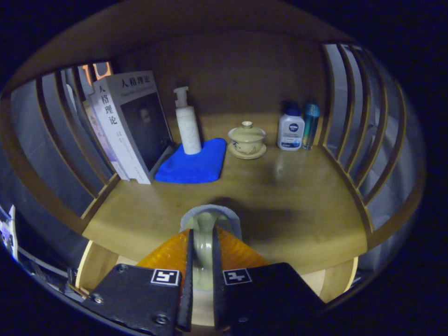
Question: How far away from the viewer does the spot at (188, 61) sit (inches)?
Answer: Close to 9.6 in.

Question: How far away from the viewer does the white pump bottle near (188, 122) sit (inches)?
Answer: Close to 12.2 in.

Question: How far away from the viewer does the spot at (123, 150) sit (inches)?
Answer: Close to 9.3 in.

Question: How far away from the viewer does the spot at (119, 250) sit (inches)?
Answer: Close to 6.3 in.

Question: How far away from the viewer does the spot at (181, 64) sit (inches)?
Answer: Close to 9.8 in.

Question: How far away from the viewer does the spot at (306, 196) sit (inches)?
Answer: Close to 9.3 in.

